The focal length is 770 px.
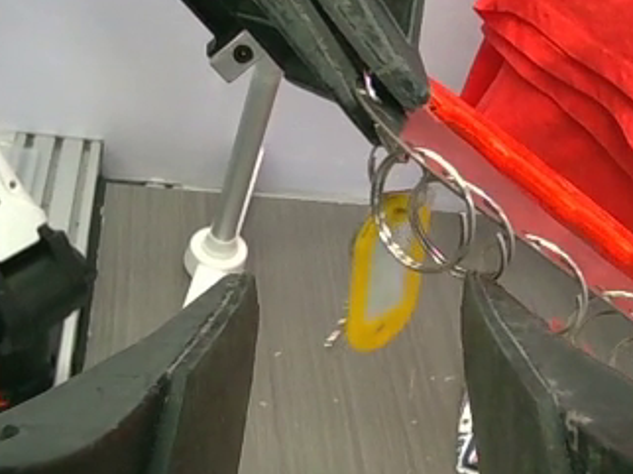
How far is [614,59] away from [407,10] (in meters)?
0.45

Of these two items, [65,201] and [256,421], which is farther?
[65,201]

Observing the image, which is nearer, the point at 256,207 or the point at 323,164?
the point at 256,207

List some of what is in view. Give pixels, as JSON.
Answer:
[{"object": "keyring", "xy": [411, 203]}]

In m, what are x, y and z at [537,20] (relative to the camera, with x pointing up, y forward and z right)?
(0.178, 0.617, 0.182)

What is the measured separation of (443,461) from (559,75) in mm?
343

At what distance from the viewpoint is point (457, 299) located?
0.82 metres

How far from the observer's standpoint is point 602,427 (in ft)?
0.24

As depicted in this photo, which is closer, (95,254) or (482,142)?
(482,142)

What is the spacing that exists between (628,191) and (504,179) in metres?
0.51

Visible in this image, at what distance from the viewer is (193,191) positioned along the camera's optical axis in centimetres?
85.6

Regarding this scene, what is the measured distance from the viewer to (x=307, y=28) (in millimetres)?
161

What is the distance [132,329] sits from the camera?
706 mm

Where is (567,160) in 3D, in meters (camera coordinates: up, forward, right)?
(0.069, 0.682, 0.227)

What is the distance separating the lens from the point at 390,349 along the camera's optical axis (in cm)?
75.0

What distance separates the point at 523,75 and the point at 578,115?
0.06 m

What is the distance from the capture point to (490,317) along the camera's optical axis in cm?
11.6

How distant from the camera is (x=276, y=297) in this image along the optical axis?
76.6cm
